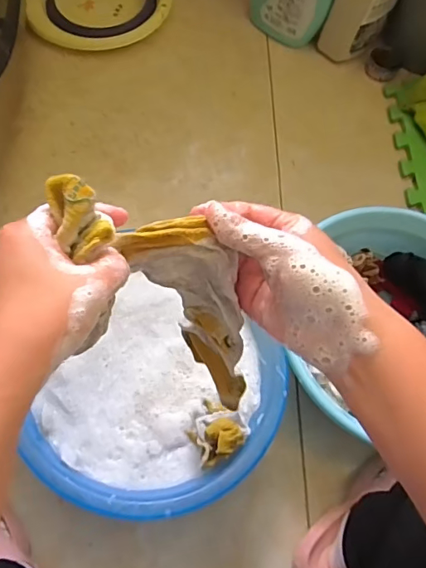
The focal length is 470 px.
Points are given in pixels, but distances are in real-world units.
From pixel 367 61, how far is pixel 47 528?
104.3cm

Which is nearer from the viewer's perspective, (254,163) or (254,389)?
(254,389)

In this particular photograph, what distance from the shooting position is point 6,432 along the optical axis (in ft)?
0.711

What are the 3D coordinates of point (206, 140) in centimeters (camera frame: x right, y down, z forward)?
(-1.4, -28.1, 91.3)

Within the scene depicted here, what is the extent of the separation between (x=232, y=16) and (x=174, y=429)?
2.888ft

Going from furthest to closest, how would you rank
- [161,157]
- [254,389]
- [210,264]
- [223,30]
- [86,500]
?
[223,30] > [161,157] > [254,389] > [86,500] > [210,264]

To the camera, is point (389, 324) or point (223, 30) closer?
point (389, 324)

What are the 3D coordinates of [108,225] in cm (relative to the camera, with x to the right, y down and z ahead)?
(-6.1, -3.5, 26.9)

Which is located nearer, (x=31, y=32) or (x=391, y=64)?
(x=31, y=32)

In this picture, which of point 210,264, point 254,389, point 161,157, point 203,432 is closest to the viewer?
point 210,264

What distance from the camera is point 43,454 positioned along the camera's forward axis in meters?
0.564

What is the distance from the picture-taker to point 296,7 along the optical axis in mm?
943

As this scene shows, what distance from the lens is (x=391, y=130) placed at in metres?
0.971

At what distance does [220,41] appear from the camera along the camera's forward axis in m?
1.002

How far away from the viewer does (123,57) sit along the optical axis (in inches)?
37.45

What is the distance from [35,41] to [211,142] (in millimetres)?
420

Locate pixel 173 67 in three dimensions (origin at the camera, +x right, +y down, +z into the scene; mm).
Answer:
(-84, -453, 963)

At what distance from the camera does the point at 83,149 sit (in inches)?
33.89

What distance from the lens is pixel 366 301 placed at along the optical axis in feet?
0.918

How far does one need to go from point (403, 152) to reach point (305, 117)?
0.652 feet

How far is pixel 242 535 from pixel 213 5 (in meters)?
1.023

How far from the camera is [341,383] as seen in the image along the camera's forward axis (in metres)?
0.290

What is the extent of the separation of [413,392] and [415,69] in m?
0.983
